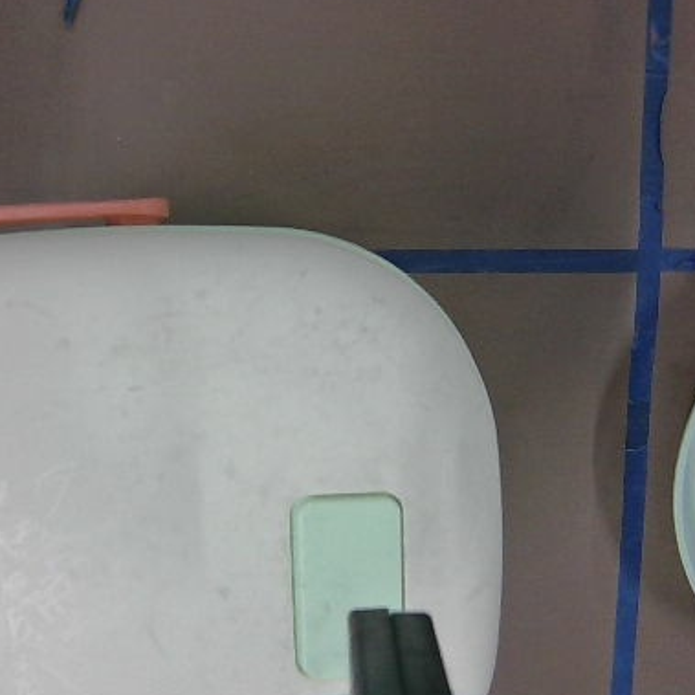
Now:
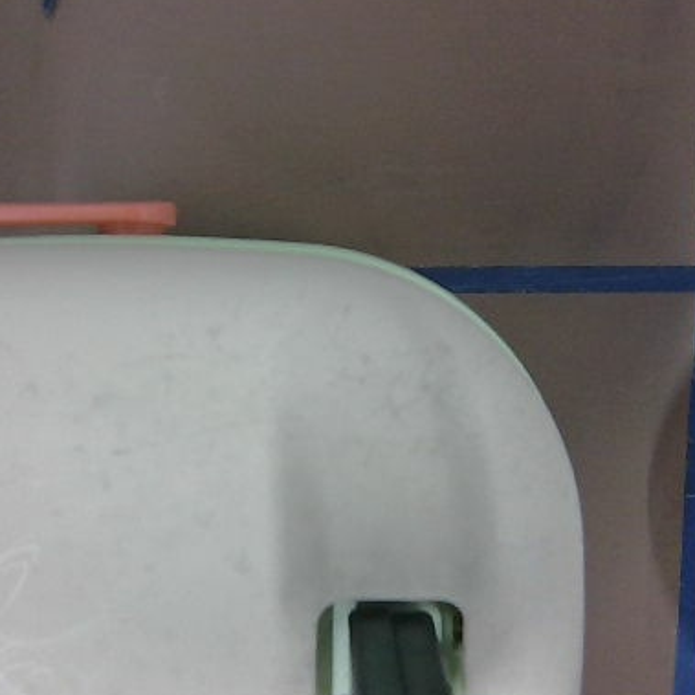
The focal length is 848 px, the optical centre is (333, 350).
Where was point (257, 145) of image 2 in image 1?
[252, 142]
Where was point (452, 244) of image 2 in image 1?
[422, 230]
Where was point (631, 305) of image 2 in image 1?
[579, 284]
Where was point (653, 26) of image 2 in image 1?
[598, 40]
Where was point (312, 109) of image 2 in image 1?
[300, 110]
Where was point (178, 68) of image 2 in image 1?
[183, 74]
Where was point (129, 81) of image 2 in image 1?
[139, 85]
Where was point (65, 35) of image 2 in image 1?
[83, 44]
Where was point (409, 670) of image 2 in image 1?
on the gripper
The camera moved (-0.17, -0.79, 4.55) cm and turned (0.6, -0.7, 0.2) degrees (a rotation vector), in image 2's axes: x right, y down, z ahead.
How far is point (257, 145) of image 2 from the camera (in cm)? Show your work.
Same point in image 1: (252, 142)
Lens distortion: small
With the camera's turn undone = (252, 142) rotated by (-0.6, 0.7, -0.2) degrees = (262, 152)
Parallax in y = 152 − 145 = 7 px, too small to triangulate
Depth by eye ≈ 31.8 cm
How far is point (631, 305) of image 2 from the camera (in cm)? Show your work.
Same point in image 1: (579, 284)
Lens distortion: small
With the camera's turn undone = (579, 284) rotated by (-0.6, 0.7, -0.2) degrees = (590, 292)
Parallax in x = 590 − 631 = -41 px
Pixels from centre = 590 − 333 = 257 px
Depth = (focal length × move right − pixels from centre × move ahead) / parallax = (848 × (-0.17) − 257 × 4.55) / (-41) = (-144.16 − 1169.35) / (-41) = -1313.51 / (-41) = 32.0 cm
